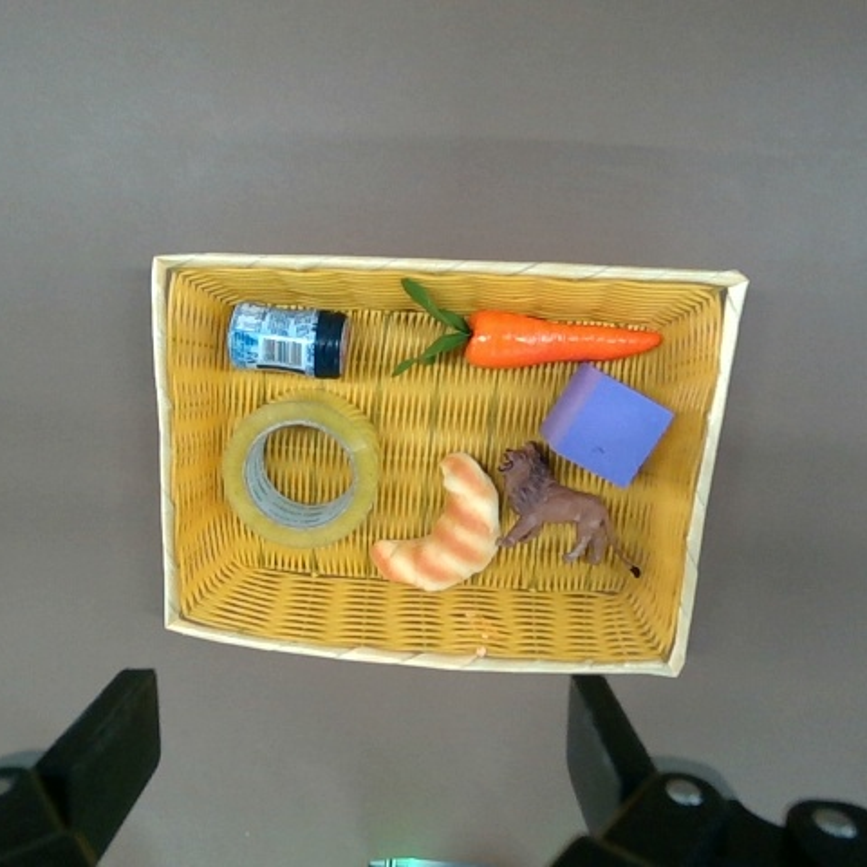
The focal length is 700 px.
Trimming the picture from its right side, which would disappear sooner: the croissant or the tape? Answer: the croissant
Sweeping your gaze from the left side of the picture, which of the tape or the carrot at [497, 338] would you notice earlier? Answer: the tape
To approach the carrot from its side facing toward the gripper, should you come in from the left or right, in the camera's view? Answer: left
Which of left or right would make the claim 'the croissant isn't on the gripper's ___' the truth, judging by the camera view? Answer: left
Sweeping a ruler's edge bottom-to-top across the picture, which object does it meet first, the carrot or the croissant? Answer: the croissant
